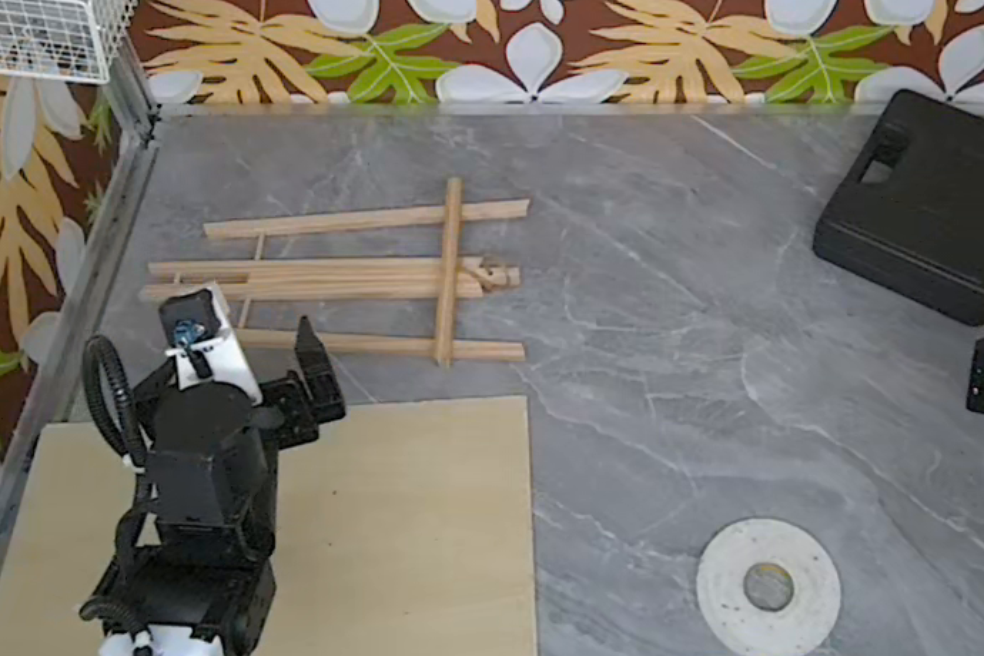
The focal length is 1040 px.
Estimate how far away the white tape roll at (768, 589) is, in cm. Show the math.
Endpoints: (717, 640), (819, 538)
True span ≈ 12.3 cm
Span in pixels = √((819 - 717)² + (640 - 538)²) = 144 px
Distance from the camera = focal length · true span / span in pixels = 1040 · 12.3 / 144 = 88.8 cm
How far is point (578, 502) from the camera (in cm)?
93.3
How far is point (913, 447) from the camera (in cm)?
96.7
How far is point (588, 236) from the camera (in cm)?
112.5
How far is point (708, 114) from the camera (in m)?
1.266
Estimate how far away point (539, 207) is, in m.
1.140
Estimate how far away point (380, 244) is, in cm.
111.7
